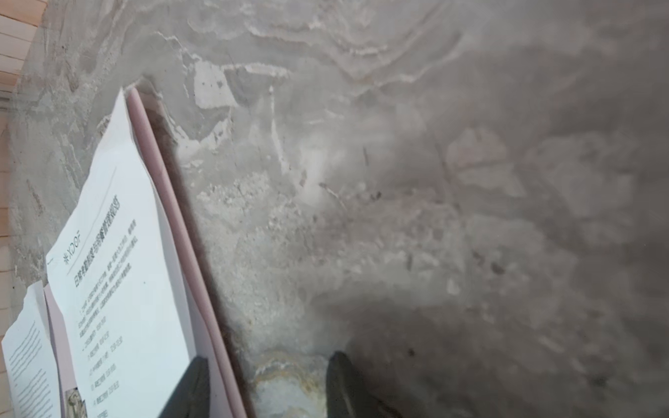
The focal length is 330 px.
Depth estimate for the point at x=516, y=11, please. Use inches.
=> It's about 3 in away.
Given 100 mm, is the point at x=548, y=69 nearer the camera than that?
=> yep
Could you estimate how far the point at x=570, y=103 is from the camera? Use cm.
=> 7 cm or so.
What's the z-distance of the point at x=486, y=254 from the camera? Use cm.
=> The point at x=486, y=254 sits about 8 cm away.
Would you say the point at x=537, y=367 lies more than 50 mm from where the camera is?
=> yep
